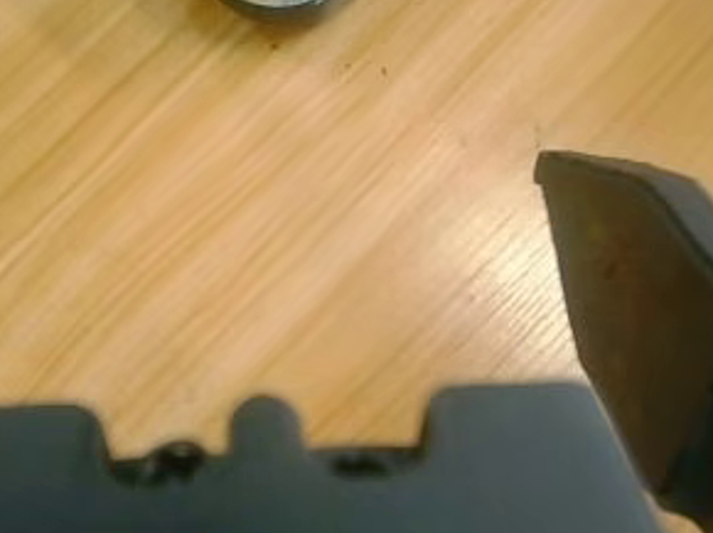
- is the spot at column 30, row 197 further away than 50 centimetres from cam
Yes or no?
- No
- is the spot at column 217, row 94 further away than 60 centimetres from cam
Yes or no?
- No
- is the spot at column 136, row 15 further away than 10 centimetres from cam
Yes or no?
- Yes
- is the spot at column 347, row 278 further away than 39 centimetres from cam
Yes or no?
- No
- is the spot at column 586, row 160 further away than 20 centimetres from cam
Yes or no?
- No
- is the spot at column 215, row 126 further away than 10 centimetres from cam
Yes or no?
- Yes
